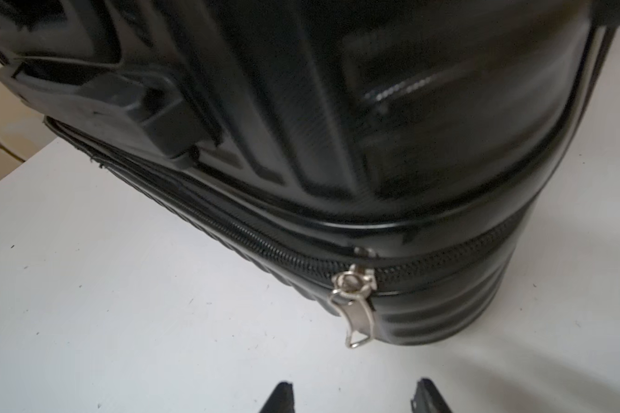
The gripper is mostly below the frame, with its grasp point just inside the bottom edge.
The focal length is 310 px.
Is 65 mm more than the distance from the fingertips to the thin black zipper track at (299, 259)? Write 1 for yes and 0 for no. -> 1
